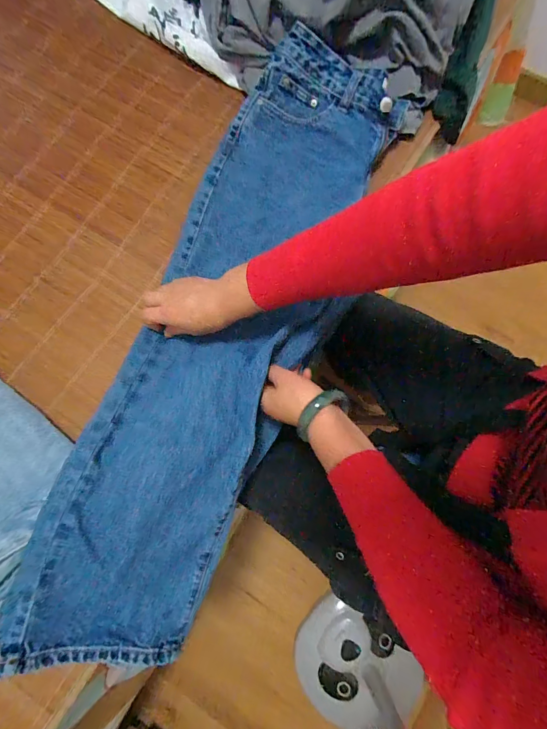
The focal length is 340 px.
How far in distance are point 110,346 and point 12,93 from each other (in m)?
0.466

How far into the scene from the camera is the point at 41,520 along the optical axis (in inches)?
13.53

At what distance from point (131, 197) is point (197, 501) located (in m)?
0.455

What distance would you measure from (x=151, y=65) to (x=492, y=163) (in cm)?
62.1

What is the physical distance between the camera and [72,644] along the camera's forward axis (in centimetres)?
34.1

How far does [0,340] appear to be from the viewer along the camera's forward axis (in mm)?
453

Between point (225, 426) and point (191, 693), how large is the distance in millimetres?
880

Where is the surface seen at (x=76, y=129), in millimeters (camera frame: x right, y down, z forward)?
(-320, -377, 541)

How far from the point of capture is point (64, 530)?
340 millimetres

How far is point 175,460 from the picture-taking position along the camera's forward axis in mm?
379

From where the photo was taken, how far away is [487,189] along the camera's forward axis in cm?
22.5

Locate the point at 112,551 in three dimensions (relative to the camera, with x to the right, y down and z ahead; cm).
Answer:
(-17.9, 20.8, 35.9)

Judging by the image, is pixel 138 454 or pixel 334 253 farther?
pixel 138 454

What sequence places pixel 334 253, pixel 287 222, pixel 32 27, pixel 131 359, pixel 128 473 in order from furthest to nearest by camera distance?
pixel 32 27
pixel 287 222
pixel 131 359
pixel 128 473
pixel 334 253

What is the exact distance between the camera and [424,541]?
0.287m

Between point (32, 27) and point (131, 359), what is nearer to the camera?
point (131, 359)

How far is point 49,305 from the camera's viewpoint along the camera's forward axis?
475mm

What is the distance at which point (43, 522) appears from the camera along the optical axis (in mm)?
342

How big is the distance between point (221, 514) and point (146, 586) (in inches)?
4.66

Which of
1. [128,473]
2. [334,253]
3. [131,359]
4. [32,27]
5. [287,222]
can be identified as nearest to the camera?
[334,253]

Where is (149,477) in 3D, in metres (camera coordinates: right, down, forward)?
(-0.141, 0.128, 0.370)

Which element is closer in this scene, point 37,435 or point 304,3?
point 37,435

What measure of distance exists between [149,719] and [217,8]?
4.719 ft
